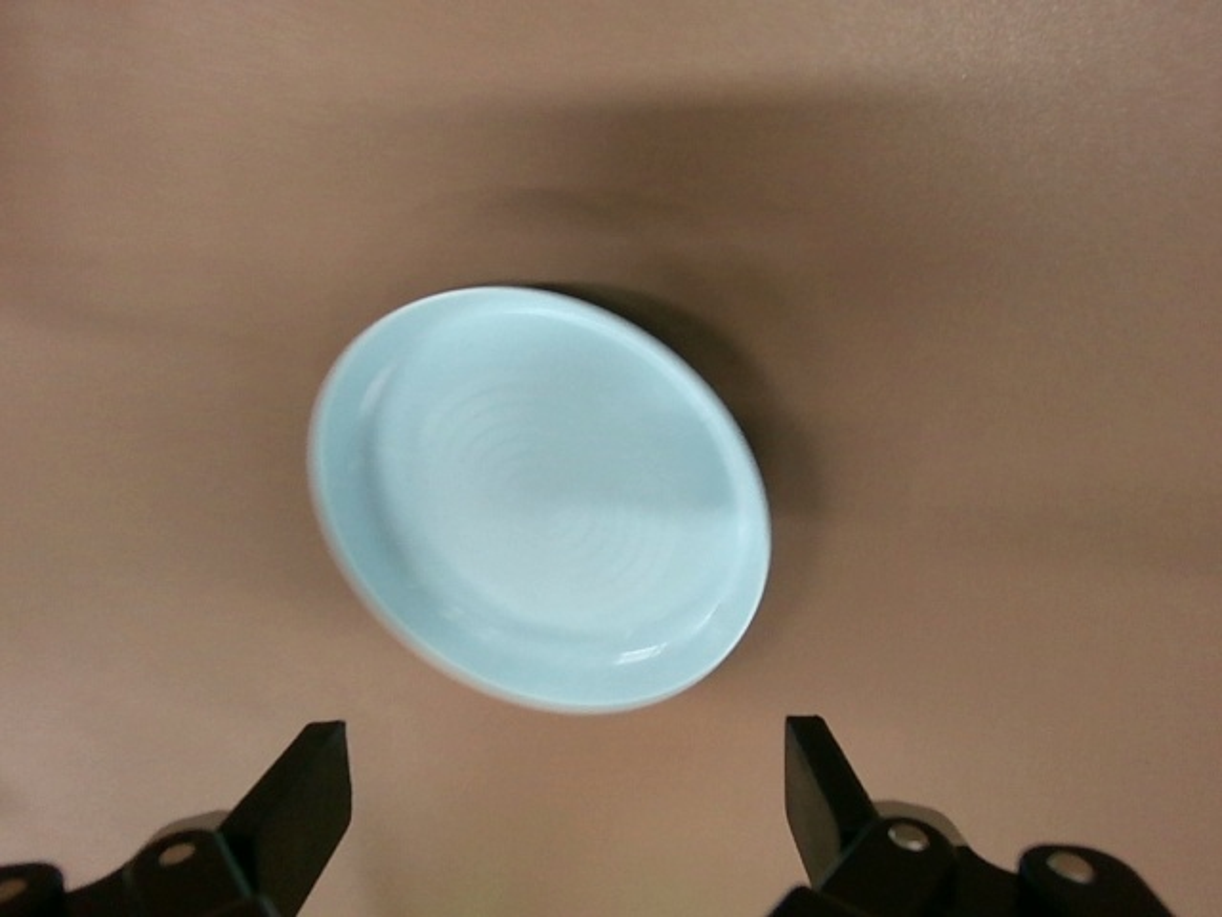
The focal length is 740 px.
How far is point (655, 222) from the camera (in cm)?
23.9
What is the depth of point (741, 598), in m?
0.282
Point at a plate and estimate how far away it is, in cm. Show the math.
Pixel: (541, 505)
Edge pixels: (338, 363), (741, 632)
Span in pixels = √((741 - 338)² + (632 - 363)²) = 485 px
Physical span ≈ 18.6 cm
Distance from the camera = focal length × physical span / span in pixels = 740 × 18.6 / 485 = 28.4 cm
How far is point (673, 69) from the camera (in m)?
0.217
